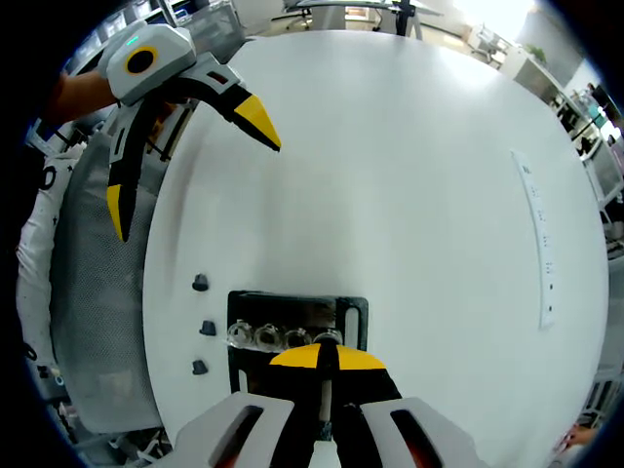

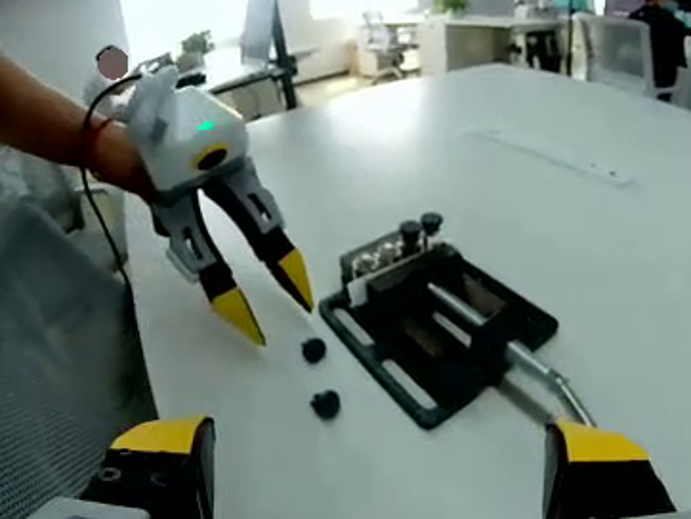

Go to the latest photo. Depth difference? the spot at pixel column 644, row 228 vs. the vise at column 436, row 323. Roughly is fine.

3 in behind.

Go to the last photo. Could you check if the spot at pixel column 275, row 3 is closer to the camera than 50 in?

Yep.

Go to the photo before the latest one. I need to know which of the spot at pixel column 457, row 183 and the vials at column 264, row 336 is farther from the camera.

Looks like the spot at pixel column 457, row 183.

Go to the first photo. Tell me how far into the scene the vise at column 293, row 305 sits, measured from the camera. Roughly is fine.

6 in or so.

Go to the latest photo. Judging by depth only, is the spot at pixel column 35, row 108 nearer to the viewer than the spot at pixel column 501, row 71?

Yep.

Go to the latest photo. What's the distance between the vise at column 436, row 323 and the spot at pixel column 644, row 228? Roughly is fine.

~12 in

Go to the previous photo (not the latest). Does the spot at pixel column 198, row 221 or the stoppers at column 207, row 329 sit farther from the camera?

The spot at pixel column 198, row 221 sits farther back.

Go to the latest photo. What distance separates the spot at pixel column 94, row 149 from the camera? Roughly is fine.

11 in or so.

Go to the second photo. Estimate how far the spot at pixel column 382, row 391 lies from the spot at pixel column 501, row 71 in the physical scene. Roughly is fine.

About 45 in, straight-line.

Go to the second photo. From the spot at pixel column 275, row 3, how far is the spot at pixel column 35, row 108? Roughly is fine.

I get 32 in.

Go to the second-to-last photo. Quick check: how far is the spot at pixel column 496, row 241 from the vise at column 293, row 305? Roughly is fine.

Straight line: 10 in.

